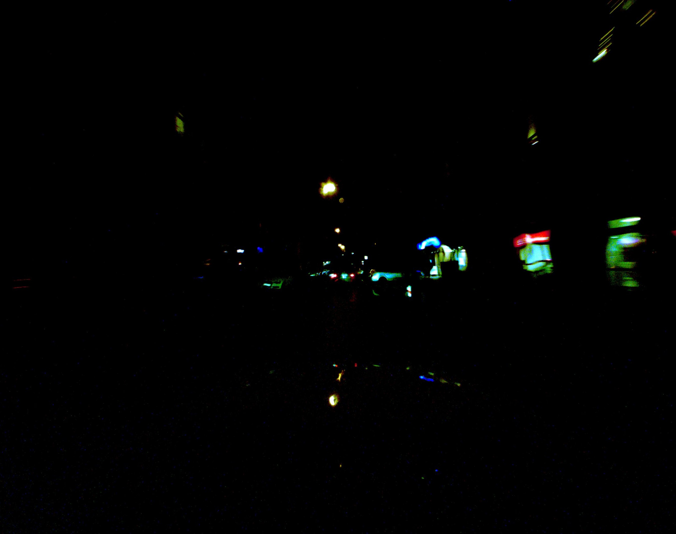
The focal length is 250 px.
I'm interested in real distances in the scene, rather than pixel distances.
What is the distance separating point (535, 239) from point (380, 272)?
1086 centimetres

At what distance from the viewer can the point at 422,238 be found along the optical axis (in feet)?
137

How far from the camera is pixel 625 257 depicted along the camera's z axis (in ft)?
32.8

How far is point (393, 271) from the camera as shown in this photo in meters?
21.7

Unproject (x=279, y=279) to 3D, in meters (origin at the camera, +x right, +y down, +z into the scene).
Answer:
(-4.47, 0.99, 17.86)

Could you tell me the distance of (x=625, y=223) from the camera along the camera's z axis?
9735 mm

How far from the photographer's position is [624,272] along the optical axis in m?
10.5

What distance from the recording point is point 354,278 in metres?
21.0

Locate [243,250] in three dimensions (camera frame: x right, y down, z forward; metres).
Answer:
(-8.37, -1.27, 21.32)

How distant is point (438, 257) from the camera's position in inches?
1055

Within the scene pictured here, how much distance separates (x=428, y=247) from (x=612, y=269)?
890 inches

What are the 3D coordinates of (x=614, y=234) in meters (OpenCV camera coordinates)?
(10.87, -1.25, 10.11)

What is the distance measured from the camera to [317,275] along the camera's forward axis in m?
41.2

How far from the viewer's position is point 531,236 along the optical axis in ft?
47.6
